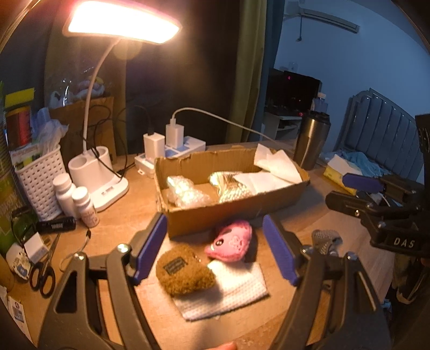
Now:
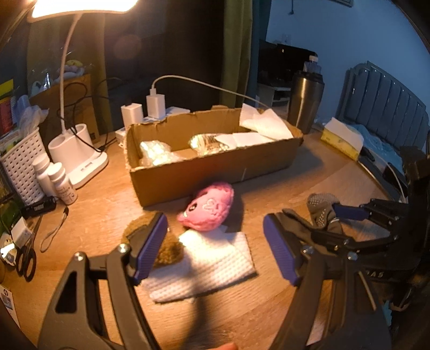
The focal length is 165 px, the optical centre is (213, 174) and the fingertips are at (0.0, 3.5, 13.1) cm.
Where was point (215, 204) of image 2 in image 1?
[239, 241]
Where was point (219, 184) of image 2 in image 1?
[240, 223]
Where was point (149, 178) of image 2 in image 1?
[183, 217]
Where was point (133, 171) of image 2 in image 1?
[171, 212]
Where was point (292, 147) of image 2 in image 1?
[300, 189]
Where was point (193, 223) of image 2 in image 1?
[220, 256]
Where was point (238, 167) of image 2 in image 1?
[254, 207]
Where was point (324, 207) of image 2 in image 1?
[327, 241]
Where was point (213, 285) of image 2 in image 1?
[236, 305]
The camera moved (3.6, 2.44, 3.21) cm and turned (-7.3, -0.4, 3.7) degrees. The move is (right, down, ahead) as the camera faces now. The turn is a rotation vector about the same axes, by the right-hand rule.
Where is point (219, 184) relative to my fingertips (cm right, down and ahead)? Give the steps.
Match in image 1: (240, 223)
Lens distortion: small
With the camera's turn undone = (240, 223) rotated by (7.3, 0.4, -3.7) degrees = (243, 199)
Parallax in x = 243 − 219 = 24 px
Pixels from centre = 243 − 213 = 30 px
Depth = (focal length × move right − pixels from centre × move ahead) ÷ parallax = (165 × 3.6 − 30 × 3.21) ÷ 24 = (594 − 96.3) ÷ 24 = 497.7 ÷ 24 = 20.7 cm
Right of the camera = (x − centre x) × depth ÷ focal length = (219 − 213) × 20.7 ÷ 165 = 0.8 cm
Down from the camera = (y − centre y) × depth ÷ focal length = (184 − 174) × 20.7 ÷ 165 = 1.3 cm
Offset = (right, down, depth) − fingertips = (0.8, 1.3, 20.7) − (0.0, 3.5, 13.1) = (0.8, -2.2, 7.6) cm
Between the fingers? no
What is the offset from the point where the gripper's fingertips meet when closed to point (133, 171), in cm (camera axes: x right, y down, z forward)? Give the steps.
Match in image 1: (171, 212)
Lens distortion: too large to triangulate
Depth by eye ≈ 15.1 cm
Right of the camera ≈ -8.0 cm
Down from the camera ≈ -0.2 cm
Offset = (right, down, depth) − fingertips = (-8.0, -0.2, 15.1) − (0.0, 3.5, 13.1) = (-8.0, -3.7, 2.0) cm
Between the fingers? no
